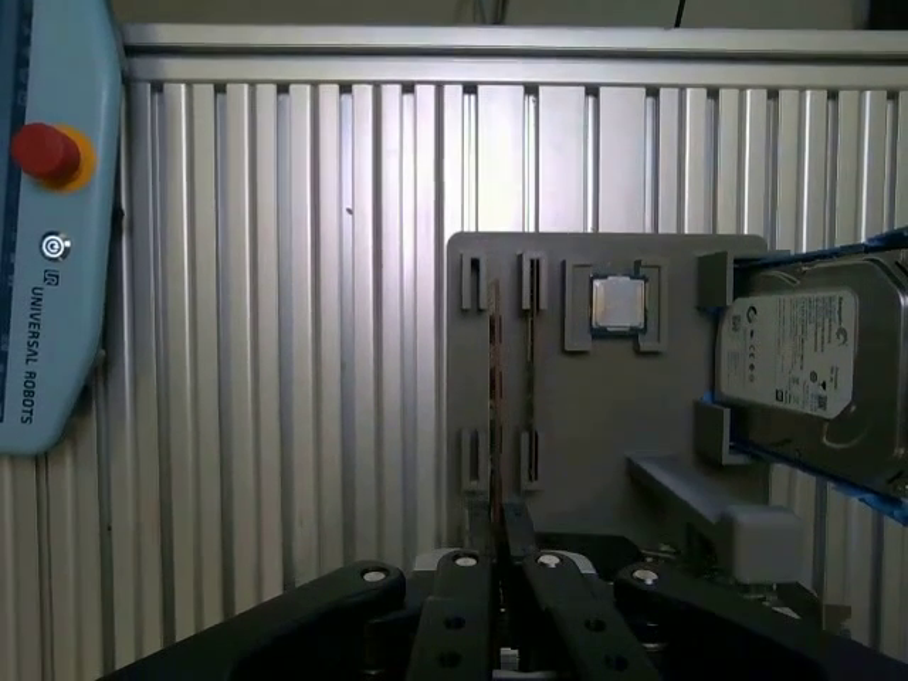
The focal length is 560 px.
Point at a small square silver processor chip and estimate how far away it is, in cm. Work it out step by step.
Location: (619, 297)
Endpoints: (617, 275), (617, 332)
Size in pixels = 332 - 275 = 57 px
Physical size ≈ 3.5 cm
Distance = focal length × physical size / size in pixels = 560 × 3.5 / 57 = 34.4 cm
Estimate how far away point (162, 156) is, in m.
0.353
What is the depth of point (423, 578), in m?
0.115
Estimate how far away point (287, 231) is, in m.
0.356
